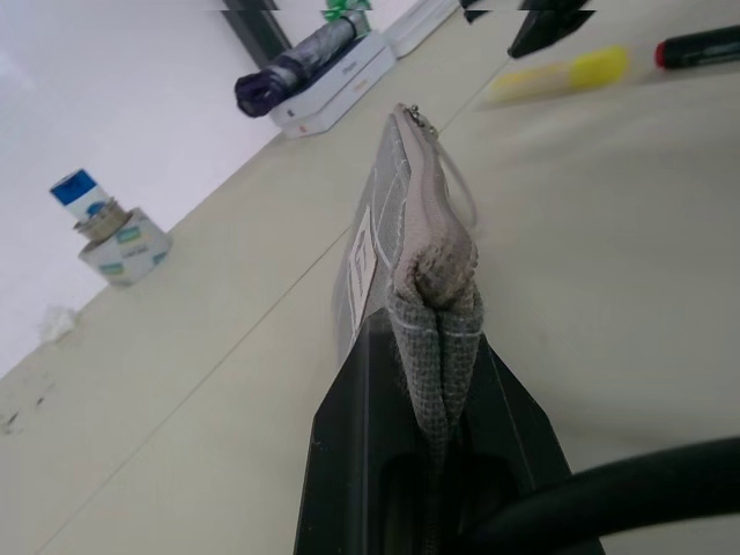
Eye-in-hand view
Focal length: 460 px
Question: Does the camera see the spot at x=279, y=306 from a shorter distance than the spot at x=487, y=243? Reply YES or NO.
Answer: NO

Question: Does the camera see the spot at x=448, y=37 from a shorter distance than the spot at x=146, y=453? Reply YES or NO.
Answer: NO

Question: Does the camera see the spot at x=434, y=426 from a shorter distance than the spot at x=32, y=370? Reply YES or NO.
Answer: YES

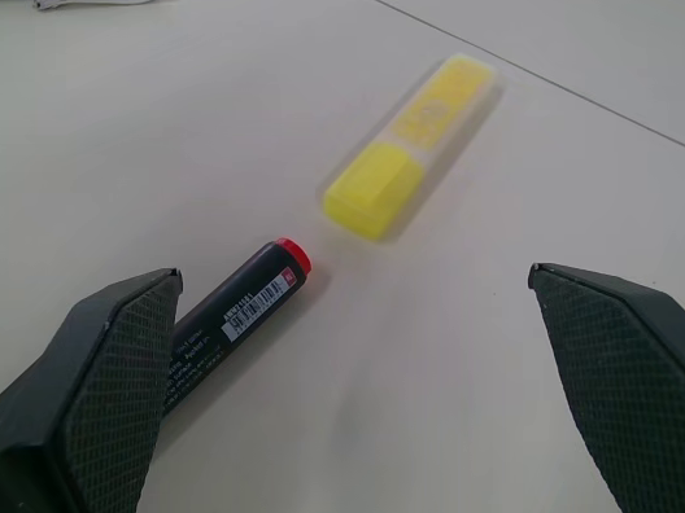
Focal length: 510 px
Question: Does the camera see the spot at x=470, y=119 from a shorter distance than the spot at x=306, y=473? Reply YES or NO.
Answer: NO

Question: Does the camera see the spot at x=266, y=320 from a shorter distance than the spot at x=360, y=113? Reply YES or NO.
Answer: YES

